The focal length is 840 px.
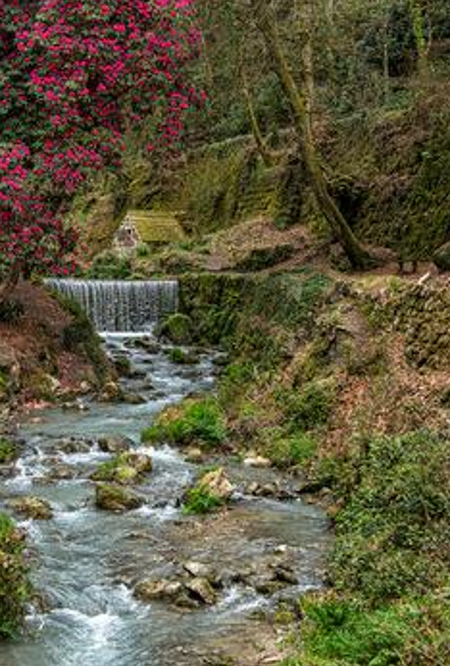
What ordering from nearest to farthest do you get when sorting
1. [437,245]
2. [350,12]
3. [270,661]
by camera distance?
[270,661], [437,245], [350,12]

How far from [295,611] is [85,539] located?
1.85 meters

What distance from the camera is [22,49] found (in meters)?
9.03

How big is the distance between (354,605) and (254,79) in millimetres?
15361

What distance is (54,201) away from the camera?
32.1 feet

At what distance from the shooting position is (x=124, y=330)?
1630cm

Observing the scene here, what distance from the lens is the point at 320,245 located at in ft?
46.9

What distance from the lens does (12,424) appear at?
9395 mm

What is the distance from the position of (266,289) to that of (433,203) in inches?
106

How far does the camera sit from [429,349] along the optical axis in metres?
7.95

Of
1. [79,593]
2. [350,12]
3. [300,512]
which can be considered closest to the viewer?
[79,593]

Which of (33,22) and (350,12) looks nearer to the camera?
(33,22)

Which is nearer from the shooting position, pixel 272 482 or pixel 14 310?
pixel 272 482

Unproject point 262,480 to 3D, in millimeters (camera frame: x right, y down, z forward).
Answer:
(339, 1361, 8036)

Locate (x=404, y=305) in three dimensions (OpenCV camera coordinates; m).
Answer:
(1.78, -0.29, 8.50)

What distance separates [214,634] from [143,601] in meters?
0.64

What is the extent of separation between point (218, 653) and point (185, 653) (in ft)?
0.60

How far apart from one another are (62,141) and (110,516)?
4.33m

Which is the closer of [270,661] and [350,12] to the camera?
[270,661]

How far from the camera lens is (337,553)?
5871mm

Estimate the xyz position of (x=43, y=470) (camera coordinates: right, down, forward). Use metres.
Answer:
(-1.74, 1.30, 8.01)

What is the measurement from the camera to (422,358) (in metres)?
7.97

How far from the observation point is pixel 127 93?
9.20 meters
